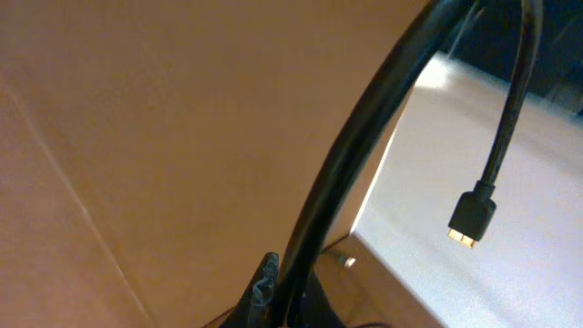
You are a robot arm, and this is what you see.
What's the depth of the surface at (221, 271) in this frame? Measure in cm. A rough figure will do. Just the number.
40

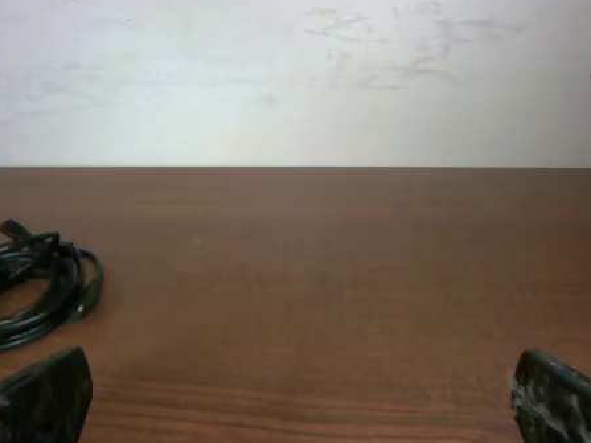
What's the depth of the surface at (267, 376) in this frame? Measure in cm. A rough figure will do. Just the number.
31

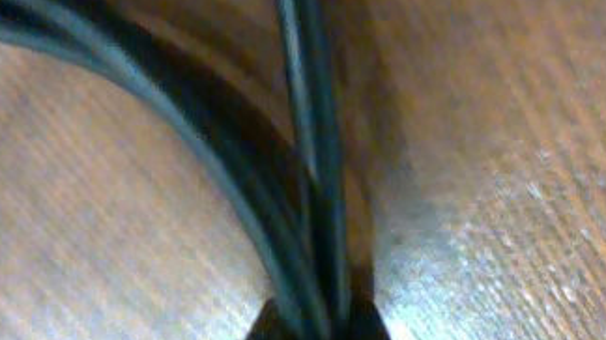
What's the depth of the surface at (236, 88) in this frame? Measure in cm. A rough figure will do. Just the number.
8

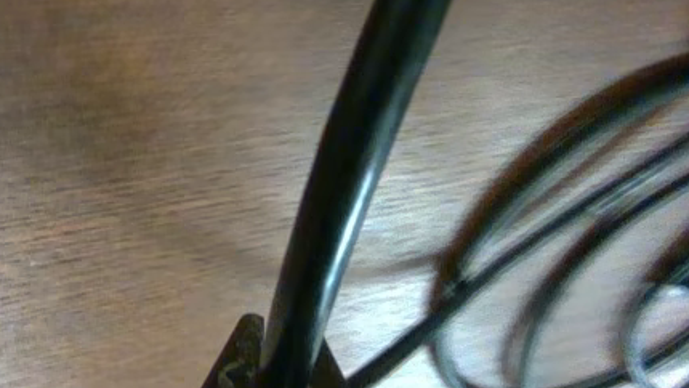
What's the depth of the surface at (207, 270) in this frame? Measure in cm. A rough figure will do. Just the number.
12

